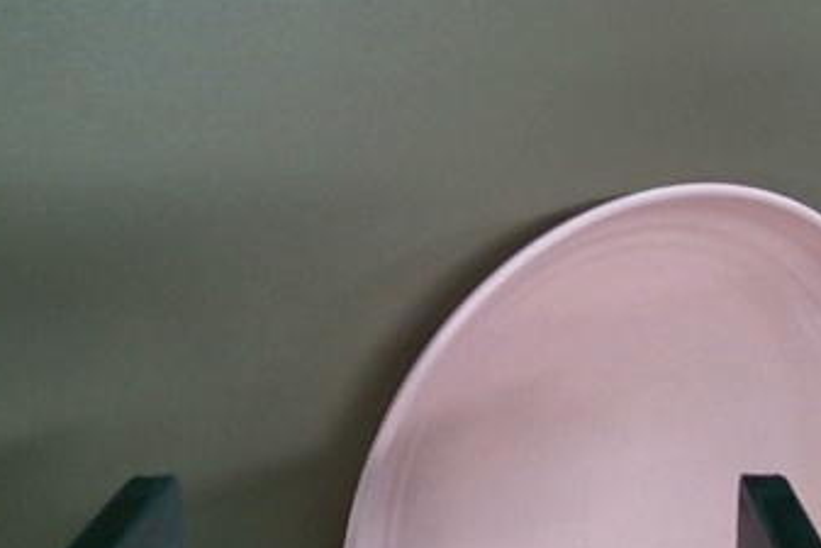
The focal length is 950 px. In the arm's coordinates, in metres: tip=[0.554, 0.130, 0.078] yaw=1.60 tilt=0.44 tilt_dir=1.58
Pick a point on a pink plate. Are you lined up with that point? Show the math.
Pink plate: pixel (695, 337)
Where the gripper would land: (338, 357)
Error right in the picture ~ 0.110 m
Error up in the picture ~ -0.011 m, ignoring height (the point only appears above the landing spot because of the viewpoint)
Picture right, in the arm's axes = (cos(yaw), sin(yaw)) = (cos(1.60), sin(1.60)) = (-0.029, 1.000)
Picture up, in the arm's axes = (-sin(yaw), cos(yaw)) = (-1.000, -0.029)
Move = error right * picture right + error up * picture up = 0.110 * (-0.029, 1.000) + (-0.011) * (-1.000, -0.029) = (0.008, 0.110) m
New position = tip + move = (0.554, 0.130) + (0.008, 0.110) = (0.562, 0.240) m
Distance to move = sqrt(0.008**2 + 0.110**2) = 0.110 m
Lined up (within 0.02 m)? 0.110 >= 0.02, so no
